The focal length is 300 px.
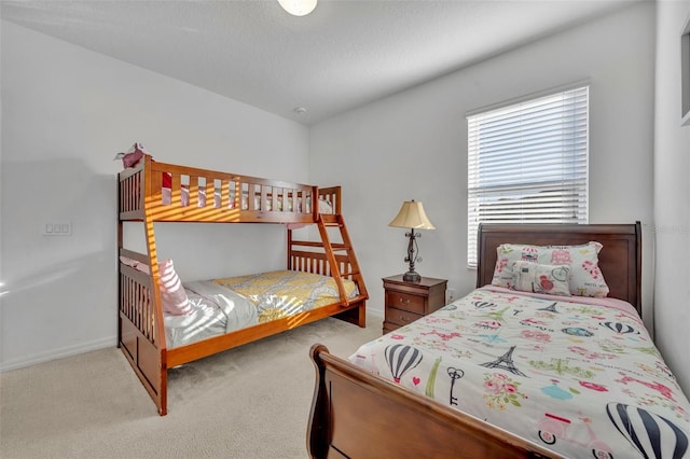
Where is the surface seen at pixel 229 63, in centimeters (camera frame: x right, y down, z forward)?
(-114, -164, 293)

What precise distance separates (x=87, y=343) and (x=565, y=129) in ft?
15.1

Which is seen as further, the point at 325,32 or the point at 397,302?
the point at 397,302

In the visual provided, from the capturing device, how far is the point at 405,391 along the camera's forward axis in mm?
926

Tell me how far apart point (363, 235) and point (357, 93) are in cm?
177

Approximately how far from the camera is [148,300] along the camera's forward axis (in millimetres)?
2107

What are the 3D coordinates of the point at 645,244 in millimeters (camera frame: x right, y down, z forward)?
(2178, 106, 2164)

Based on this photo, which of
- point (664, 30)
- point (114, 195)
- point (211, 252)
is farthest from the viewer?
point (211, 252)

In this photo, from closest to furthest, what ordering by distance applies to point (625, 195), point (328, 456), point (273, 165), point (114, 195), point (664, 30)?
point (328, 456)
point (664, 30)
point (625, 195)
point (114, 195)
point (273, 165)

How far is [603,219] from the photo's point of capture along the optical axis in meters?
2.32

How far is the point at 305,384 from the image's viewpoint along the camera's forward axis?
2180mm

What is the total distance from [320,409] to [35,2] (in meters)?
3.33

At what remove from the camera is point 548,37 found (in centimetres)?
256

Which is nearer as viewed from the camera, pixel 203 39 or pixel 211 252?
pixel 203 39

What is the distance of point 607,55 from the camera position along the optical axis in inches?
91.0

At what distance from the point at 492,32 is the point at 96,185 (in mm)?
3772

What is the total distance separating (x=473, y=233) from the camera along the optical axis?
119 inches

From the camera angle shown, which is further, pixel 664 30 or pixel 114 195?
pixel 114 195

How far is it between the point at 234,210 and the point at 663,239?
3.00 m

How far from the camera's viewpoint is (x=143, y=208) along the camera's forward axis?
2111mm

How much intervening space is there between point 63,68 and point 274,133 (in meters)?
2.20

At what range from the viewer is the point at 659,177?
1.91 metres

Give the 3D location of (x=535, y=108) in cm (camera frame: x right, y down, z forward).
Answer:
(169, -108, 265)
